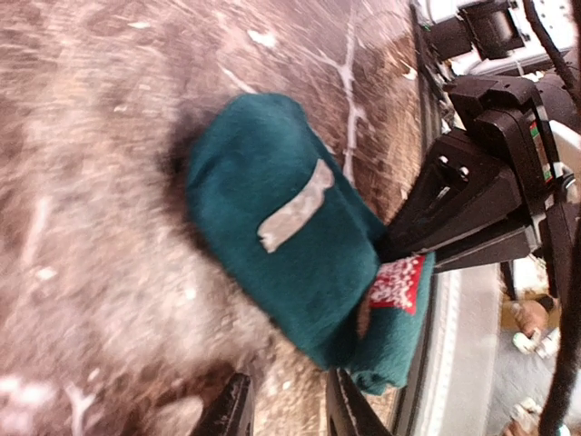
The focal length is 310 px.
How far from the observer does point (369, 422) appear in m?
0.058

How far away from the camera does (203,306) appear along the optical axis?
3.61 inches

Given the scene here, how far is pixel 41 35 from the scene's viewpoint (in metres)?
0.061

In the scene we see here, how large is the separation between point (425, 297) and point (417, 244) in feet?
0.079

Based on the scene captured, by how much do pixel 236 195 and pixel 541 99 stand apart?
0.121 metres

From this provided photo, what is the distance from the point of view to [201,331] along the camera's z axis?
0.294 ft

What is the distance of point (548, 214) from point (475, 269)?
307mm

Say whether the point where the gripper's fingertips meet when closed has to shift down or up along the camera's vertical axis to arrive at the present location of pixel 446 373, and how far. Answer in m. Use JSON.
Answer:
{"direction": "down", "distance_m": 0.094}

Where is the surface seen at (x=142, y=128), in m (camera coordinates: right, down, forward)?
(-0.042, -0.027, 0.085)

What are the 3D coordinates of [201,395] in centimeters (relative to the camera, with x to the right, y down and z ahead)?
(-2.6, 5.5, 8.5)

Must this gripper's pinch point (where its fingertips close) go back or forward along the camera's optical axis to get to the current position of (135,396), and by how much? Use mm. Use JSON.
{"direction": "back", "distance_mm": 20}

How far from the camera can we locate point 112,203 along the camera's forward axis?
76 millimetres

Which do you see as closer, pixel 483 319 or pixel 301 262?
pixel 301 262

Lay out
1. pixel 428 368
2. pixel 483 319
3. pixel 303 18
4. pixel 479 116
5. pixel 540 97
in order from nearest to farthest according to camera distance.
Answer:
1. pixel 540 97
2. pixel 479 116
3. pixel 303 18
4. pixel 428 368
5. pixel 483 319

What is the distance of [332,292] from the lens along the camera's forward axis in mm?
116

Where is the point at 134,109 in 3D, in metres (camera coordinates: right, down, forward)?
(-0.045, -0.033, 0.083)

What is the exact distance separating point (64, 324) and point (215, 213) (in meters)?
0.053

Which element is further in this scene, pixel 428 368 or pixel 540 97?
pixel 428 368

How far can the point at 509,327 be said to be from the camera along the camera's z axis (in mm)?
699

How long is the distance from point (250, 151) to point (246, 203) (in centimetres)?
1.6

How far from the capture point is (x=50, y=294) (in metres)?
0.060

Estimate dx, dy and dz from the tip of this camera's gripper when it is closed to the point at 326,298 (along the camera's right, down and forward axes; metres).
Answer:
(0.014, -0.022, 0.024)

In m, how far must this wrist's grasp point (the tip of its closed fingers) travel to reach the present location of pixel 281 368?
0.020

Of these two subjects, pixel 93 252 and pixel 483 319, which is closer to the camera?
pixel 93 252

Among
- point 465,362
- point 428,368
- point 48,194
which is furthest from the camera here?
point 465,362

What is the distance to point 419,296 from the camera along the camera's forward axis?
12.3 cm

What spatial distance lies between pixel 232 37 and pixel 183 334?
4.55 inches
